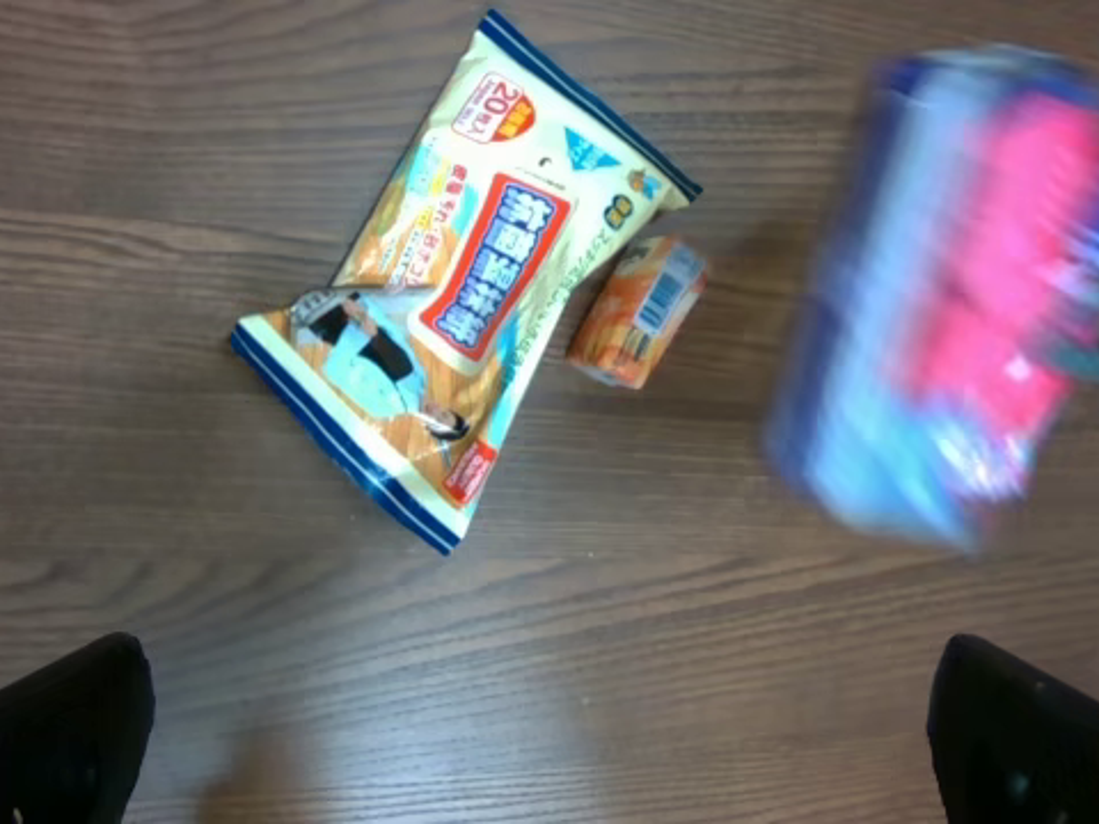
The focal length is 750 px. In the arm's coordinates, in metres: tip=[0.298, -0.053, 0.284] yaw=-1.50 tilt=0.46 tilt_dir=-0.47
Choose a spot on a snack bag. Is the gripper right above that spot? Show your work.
Snack bag: pixel (532, 181)
Where the gripper would land: (385, 454)
Gap right in the image ≈ 0.067 m
Gap up in the image ≈ 0.126 m
Image right, in the arm's axes = (cos(yaw), sin(yaw)) = (cos(-1.50), sin(-1.50)) = (0.071, -0.997)
Image up, in the arm's axes = (-sin(yaw), cos(yaw)) = (0.997, 0.071)
Move = gap right × image right + gap up × image up = 0.067 × (0.071, -0.997) + 0.126 × (0.997, 0.071) = (0.130, -0.058) m
New position = tip + move = (0.298, -0.053) + (0.130, -0.058) = (0.428, -0.111) m
Length of the move = √(0.130² + (-0.058)²) = 0.142 m
Lined up (within 0.02 m)? 0.142 ≥ 0.02, so no
